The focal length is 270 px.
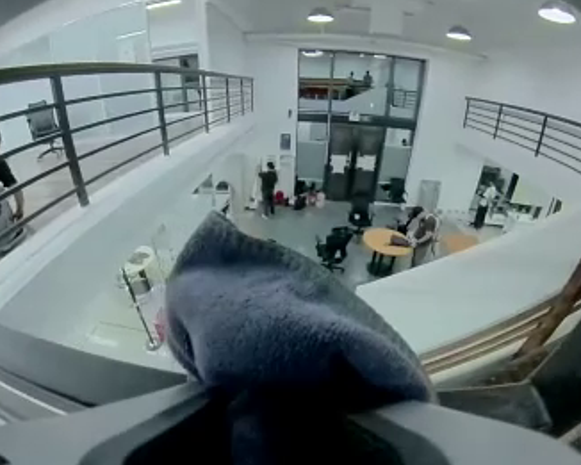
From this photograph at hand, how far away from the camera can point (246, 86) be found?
6.790m

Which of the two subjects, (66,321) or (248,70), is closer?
(66,321)

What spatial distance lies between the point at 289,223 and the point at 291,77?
427.5 centimetres

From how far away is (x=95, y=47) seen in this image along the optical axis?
3.938 meters

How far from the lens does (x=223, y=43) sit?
16.055ft

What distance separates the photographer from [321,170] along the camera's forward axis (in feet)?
29.103

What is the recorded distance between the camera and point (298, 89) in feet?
24.890

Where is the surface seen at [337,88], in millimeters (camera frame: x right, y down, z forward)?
(1485, -4379, 7765)

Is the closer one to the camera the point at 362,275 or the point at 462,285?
the point at 462,285

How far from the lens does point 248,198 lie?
28.465 ft

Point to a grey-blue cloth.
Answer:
(280, 316)

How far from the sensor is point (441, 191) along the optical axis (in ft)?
27.610

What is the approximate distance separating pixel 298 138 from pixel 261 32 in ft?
10.785

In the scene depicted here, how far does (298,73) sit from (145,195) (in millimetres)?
7169

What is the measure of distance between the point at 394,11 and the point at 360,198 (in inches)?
181.45

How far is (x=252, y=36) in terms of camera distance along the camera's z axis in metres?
6.629

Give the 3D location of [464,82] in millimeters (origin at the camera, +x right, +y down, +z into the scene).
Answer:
(5180, -4425, 6890)

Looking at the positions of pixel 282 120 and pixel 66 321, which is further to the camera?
pixel 282 120
